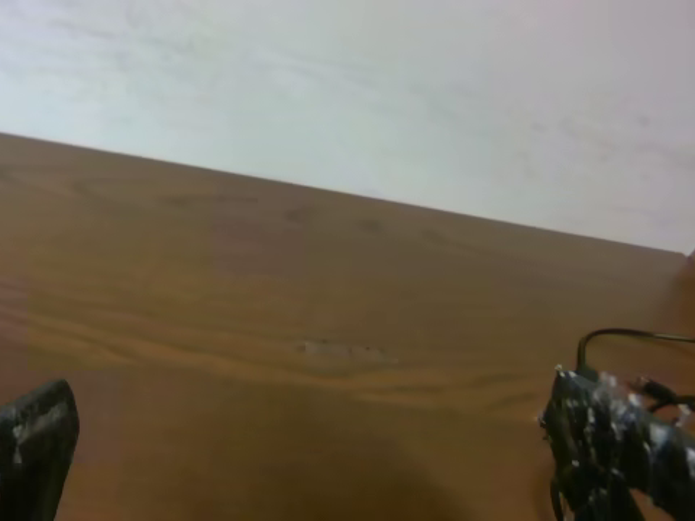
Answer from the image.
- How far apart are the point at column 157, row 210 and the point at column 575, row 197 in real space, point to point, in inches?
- 20.8 inches.
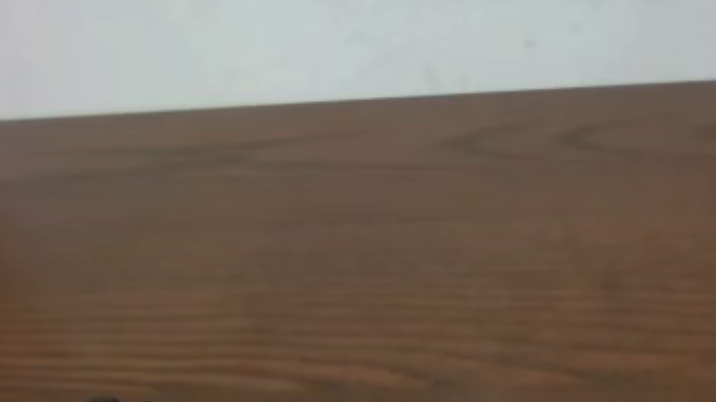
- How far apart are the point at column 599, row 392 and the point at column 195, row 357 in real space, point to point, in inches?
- 8.1 inches.
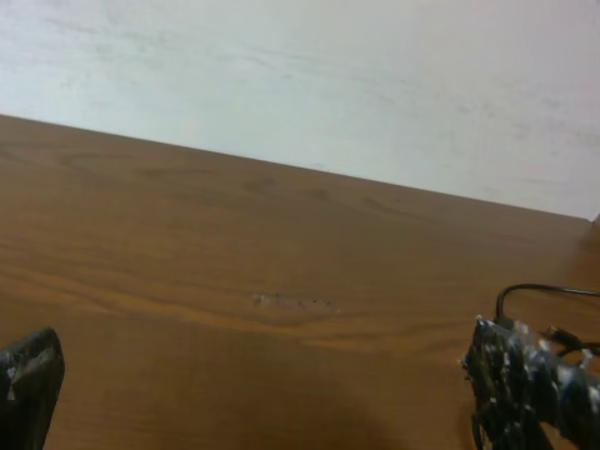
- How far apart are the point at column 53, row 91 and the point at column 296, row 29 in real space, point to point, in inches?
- 13.5 inches.
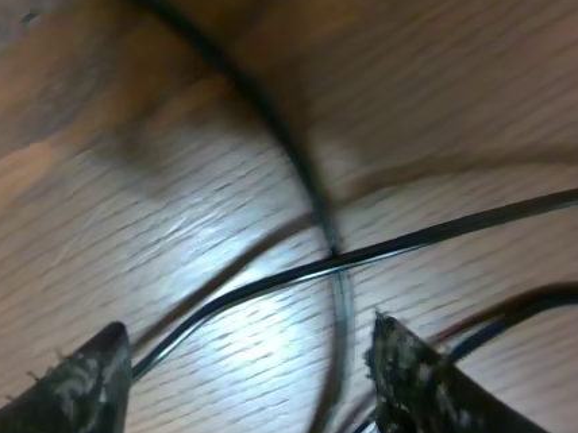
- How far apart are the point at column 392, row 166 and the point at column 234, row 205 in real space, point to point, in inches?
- 1.8 inches.
